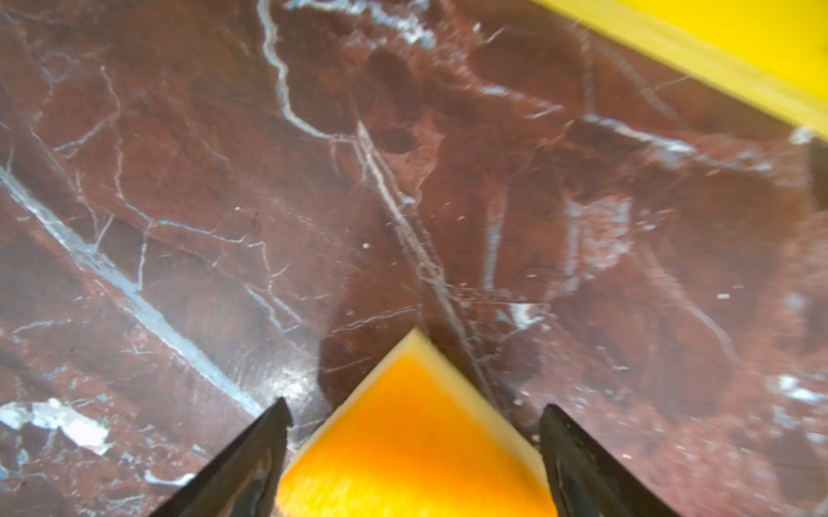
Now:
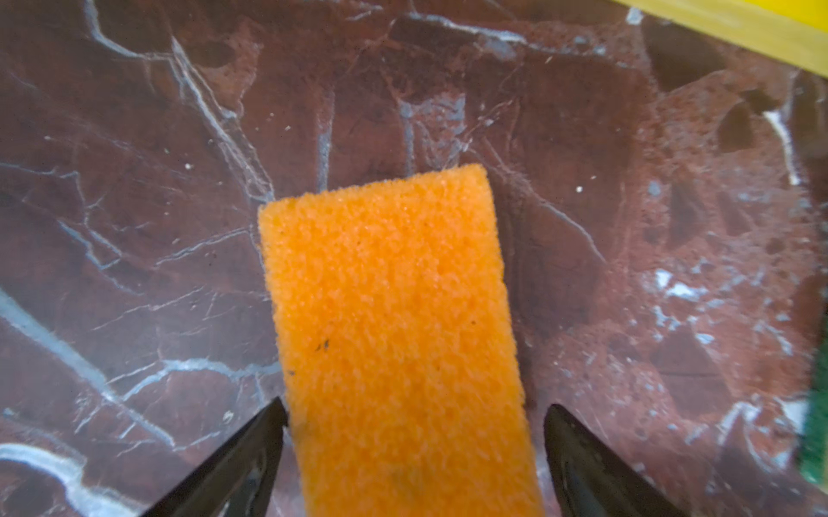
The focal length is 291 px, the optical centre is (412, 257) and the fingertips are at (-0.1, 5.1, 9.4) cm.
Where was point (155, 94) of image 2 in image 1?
[339, 174]
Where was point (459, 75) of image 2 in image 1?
[626, 180]
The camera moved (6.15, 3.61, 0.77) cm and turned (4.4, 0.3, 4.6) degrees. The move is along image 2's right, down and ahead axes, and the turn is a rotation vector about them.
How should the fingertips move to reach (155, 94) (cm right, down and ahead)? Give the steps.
Same point in image 1: (339, 174)
Lens distortion: small
With the camera's turn undone = (339, 174) rotated by (-4.4, -0.3, -4.6) degrees = (333, 204)
Shift in x = 333 - 155 = 178 px
Pixels from centre = 333 - 412 = -79 px
Depth = (focal length * move right - pixels from centre * move ahead) / shift = (291 * 6.15 - (-79) * 0.77) / 178 = (1789.65 - (-60.83)) / 178 = 1850.48 / 178 = 10.4 cm
Right of the camera ≈ -9.2 cm
Down from the camera ≈ -5.5 cm
Offset = (right, down, depth) - fingertips = (-9.2, -5.5, 10.4) - (-0.1, 5.1, 9.4) = (-9.1, -10.6, 1.0) cm
Would the fingertips close on that exact spot? no
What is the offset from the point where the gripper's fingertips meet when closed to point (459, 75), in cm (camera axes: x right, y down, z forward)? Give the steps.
Same point in image 1: (626, 180)
Lens distortion: small
With the camera's turn undone = (626, 180) rotated by (-4.4, -0.3, -4.6) degrees = (614, 187)
Shift in x = 614 - 459 = 155 px
Pixels from centre = 614 - 412 = 202 px
Depth = (focal length * move right - pixels from centre * move ahead) / shift = (291 * 6.15 - 202 * 0.77) / 155 = (1789.65 - 155.54) / 155 = 1634.11 / 155 = 10.5 cm
Right of the camera ≈ 1.7 cm
Down from the camera ≈ -6.2 cm
Offset = (right, down, depth) - fingertips = (1.7, -6.2, 10.5) - (-0.1, 5.1, 9.4) = (1.8, -11.3, 1.1) cm
Would the fingertips close on that exact spot? no
